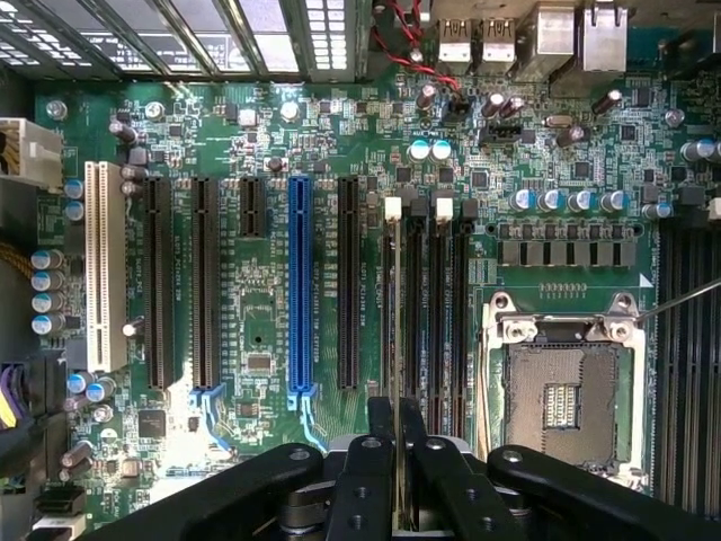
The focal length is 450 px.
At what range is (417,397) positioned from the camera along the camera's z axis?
7.66 inches

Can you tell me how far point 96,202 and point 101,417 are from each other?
0.093 meters

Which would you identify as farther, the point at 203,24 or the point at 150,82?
the point at 150,82

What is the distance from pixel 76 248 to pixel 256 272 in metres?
0.077

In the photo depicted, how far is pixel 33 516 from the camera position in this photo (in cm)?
19.0

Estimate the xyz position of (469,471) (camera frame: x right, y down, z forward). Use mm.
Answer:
(23, 42, 94)

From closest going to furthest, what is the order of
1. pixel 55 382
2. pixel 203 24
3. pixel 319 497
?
pixel 319 497 < pixel 203 24 < pixel 55 382

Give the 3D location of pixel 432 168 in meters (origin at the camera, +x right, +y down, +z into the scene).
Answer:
(0.032, -0.047, 0.194)

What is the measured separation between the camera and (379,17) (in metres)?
0.169

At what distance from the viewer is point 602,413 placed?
0.197m

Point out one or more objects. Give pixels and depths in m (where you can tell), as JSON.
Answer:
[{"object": "empty processor socket", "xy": [562, 395], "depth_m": 0.197}, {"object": "green motherboard", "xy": [272, 327], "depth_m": 0.195}, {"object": "ram", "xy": [397, 372]}]

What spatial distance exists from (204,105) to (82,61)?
4.7 centimetres

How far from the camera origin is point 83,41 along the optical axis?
0.519ft

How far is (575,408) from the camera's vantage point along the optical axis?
19.7cm

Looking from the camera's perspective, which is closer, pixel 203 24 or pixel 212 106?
pixel 203 24

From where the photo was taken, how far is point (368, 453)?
0.104 m

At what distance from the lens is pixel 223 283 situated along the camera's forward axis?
0.194m

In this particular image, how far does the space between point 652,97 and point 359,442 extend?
0.646 feet
